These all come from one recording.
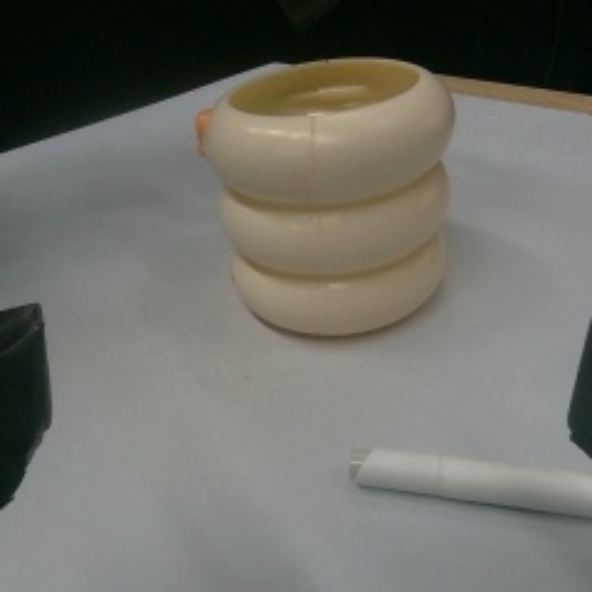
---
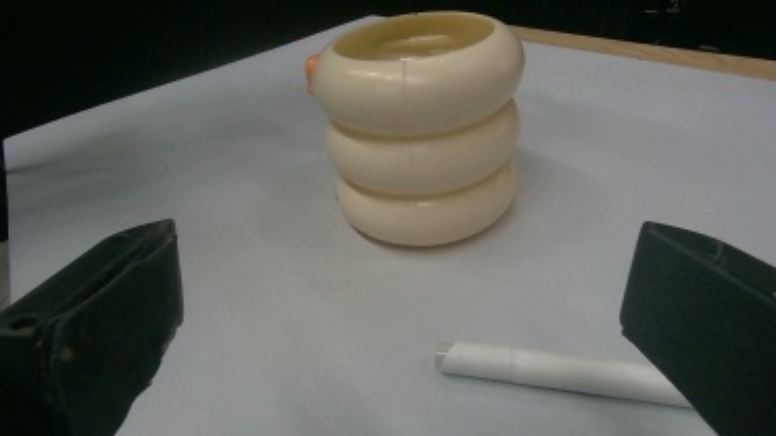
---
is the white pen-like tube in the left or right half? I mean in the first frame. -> right
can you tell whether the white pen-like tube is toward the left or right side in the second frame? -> right
